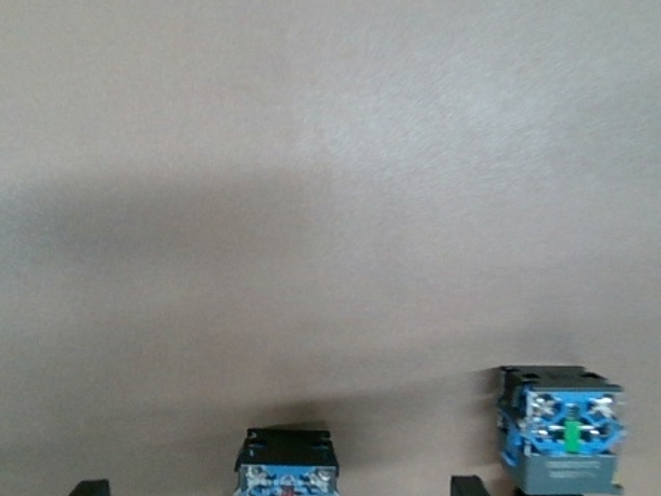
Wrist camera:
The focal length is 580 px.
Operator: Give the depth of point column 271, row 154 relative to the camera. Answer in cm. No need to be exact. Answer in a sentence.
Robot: The depth of point column 271, row 154 is 20 cm.
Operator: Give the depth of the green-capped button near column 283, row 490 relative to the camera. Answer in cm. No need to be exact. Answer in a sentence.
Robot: The depth of the green-capped button near column 283, row 490 is 19 cm.
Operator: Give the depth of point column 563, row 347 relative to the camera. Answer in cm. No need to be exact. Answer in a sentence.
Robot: The depth of point column 563, row 347 is 22 cm.
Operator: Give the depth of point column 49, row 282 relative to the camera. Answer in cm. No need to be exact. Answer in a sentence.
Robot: The depth of point column 49, row 282 is 20 cm.
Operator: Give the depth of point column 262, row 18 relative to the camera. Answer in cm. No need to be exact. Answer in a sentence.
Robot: The depth of point column 262, row 18 is 20 cm.
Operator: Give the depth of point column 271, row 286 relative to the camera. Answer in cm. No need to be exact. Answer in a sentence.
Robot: The depth of point column 271, row 286 is 21 cm.
